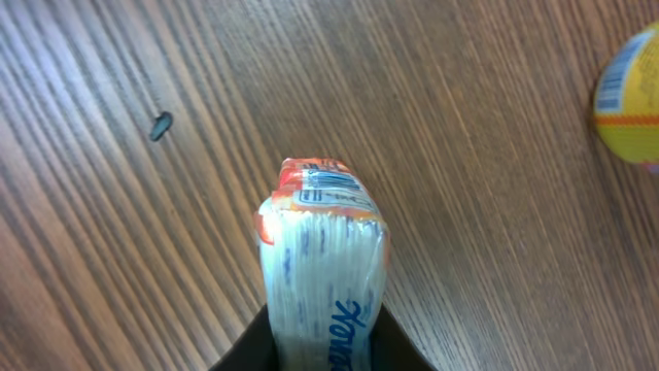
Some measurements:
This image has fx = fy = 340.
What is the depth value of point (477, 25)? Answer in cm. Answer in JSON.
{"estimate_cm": 12.7}
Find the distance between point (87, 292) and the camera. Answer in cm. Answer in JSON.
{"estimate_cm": 14.6}
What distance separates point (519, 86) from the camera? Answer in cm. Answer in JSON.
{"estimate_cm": 13.1}
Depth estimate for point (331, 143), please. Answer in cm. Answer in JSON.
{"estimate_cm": 13.5}
